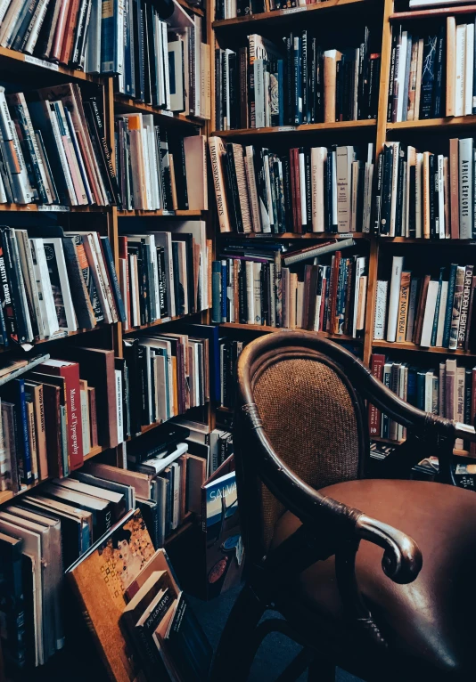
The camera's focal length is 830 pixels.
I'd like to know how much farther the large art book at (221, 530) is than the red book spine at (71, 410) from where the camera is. Around 0.34 metres.
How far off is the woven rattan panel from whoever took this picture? Around 1.85 metres.
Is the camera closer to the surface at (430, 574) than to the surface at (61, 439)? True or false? True.
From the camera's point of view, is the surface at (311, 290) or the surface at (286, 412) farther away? The surface at (311, 290).
